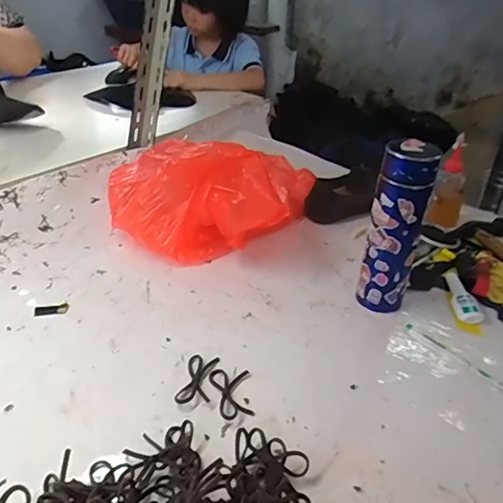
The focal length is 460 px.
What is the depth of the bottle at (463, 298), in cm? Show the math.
Edge pixels: (449, 270), (476, 324)
Actual size ≈ 8.7 cm
Size in pixels = √((476 - 449)² + (324 - 270)²) = 60 px
Distance = focal length · actual size / size in pixels = 460 · 8.7 / 60 = 66.7 cm
